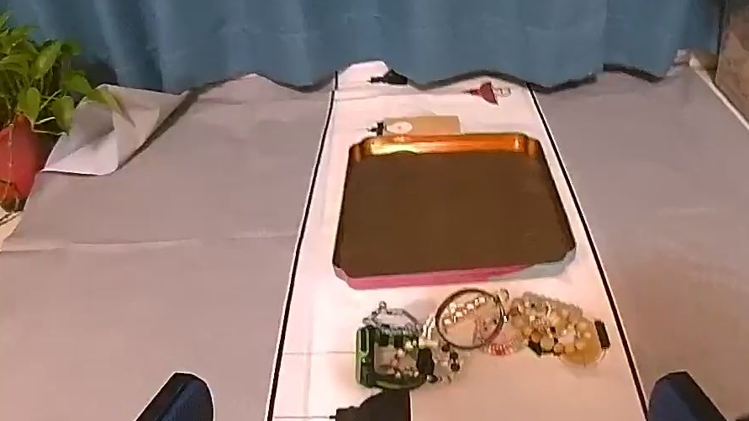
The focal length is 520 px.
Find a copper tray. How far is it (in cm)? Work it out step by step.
Position in the image: (435, 207)
Endpoints: (341, 213), (561, 203)
Span in the image = √((561 - 341)² + (213 - 203)²) = 220 px
True span ≈ 25.8 cm
Distance = focal length × true span / span in the image = 520 × 25.8 / 220 = 61.0 cm
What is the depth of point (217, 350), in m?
0.46
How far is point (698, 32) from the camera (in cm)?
79.6
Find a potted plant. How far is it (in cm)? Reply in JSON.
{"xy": [23, 101], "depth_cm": 52.5}
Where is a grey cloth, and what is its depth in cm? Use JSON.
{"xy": [145, 271], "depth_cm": 54.5}
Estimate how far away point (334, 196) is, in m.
0.63
